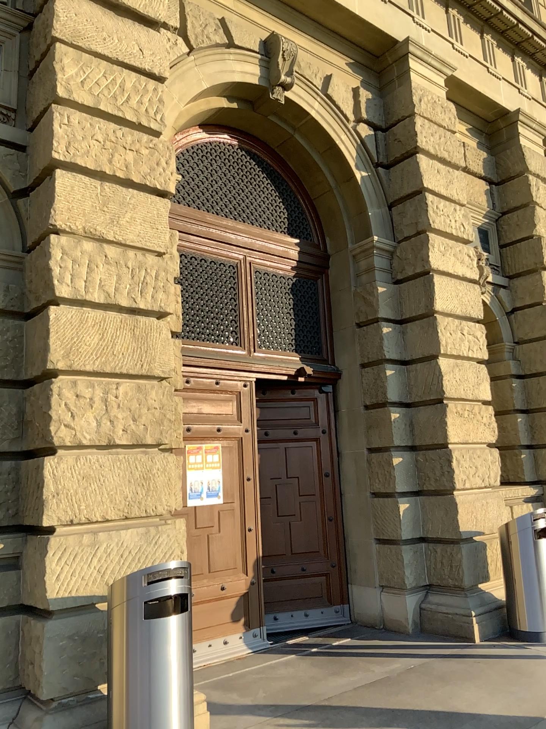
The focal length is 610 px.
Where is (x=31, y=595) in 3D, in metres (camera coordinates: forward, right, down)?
(3.95, -1.57, 1.56)

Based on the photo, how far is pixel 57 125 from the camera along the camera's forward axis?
436 centimetres

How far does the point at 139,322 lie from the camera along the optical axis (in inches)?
178

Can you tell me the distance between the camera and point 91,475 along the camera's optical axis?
4.08m

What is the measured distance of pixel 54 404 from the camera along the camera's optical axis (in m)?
4.02

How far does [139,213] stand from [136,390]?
1.40m

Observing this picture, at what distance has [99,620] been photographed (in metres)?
3.91

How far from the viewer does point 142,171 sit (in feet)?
15.8

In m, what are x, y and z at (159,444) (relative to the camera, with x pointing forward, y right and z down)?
(4.46, -0.83, 0.64)

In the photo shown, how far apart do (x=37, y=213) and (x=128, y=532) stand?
251 centimetres

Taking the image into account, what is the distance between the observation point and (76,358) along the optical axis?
414cm

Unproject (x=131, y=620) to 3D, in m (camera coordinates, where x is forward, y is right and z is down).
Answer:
(3.43, -0.80, 1.49)

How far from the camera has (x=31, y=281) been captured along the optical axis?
183 inches

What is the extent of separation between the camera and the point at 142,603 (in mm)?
3439
